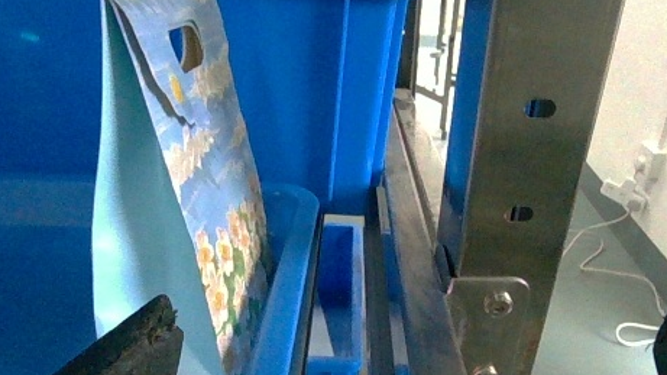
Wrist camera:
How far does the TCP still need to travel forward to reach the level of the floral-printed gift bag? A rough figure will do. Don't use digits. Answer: Ten centimetres.
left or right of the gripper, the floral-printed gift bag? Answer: Left.
